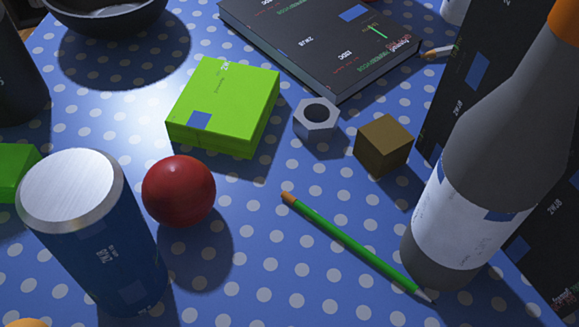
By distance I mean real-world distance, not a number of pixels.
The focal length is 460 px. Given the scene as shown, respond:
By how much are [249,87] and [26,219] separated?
24.5 cm

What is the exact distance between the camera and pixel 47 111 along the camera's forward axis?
0.440 metres

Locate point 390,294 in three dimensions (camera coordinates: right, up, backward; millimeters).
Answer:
(75, -97, -340)

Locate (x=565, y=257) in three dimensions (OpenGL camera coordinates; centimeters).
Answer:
(18.4, -6.3, -30.7)

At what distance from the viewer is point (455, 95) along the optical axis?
349mm

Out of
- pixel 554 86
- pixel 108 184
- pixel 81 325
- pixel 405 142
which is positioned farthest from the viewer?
pixel 405 142

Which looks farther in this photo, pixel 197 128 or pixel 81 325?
pixel 197 128

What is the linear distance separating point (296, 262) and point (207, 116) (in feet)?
0.495

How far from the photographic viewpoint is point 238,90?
42.5cm

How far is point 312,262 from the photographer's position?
1.161 feet

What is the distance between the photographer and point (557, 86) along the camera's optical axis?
0.646ft

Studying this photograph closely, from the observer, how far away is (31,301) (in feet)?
1.083

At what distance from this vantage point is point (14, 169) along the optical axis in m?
0.368

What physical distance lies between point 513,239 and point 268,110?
9.20 inches

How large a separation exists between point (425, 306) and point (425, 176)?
4.67 inches

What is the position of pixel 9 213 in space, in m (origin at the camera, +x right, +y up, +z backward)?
(-0.227, -0.041, -0.373)

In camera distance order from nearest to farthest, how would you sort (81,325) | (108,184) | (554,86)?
(554,86), (108,184), (81,325)

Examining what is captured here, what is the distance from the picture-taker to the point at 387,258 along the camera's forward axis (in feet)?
1.173

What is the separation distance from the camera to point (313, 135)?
415 mm

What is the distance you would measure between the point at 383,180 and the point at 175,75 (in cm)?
23.9

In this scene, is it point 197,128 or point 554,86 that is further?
point 197,128

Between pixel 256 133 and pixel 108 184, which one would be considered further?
pixel 256 133

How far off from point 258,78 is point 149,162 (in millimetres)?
127
